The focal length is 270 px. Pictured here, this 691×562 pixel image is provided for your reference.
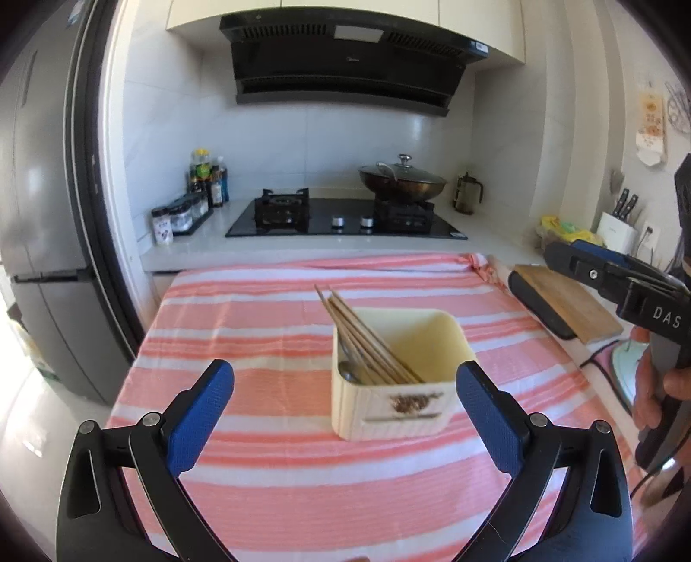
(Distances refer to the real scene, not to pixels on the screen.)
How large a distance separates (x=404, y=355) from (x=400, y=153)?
1.007m

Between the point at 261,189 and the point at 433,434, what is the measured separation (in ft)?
3.668

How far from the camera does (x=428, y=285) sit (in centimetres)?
63.3

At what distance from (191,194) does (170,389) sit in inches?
28.38

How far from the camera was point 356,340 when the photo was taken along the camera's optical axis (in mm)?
319

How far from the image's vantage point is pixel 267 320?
493 millimetres

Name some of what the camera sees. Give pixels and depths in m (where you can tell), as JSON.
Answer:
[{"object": "knife block", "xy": [618, 229]}, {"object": "cream utensil holder", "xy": [389, 411], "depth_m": 0.261}, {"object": "pink-and-white striped cloth", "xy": [268, 484], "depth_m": 0.238}, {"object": "metal spoon", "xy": [350, 372]}]

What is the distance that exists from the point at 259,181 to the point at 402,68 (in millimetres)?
770

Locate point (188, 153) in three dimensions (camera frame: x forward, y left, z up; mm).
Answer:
(832, 614, 524)

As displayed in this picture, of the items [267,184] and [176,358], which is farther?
[267,184]

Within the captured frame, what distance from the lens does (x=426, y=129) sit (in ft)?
3.362

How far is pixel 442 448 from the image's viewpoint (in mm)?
287

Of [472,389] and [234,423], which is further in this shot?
[234,423]

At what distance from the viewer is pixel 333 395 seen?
0.288 meters

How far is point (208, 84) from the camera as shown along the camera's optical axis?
79.0 centimetres

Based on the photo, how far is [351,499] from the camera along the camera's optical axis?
0.232 meters

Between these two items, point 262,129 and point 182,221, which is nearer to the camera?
point 182,221

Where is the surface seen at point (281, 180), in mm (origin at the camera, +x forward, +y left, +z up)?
(1087, 270, 466)
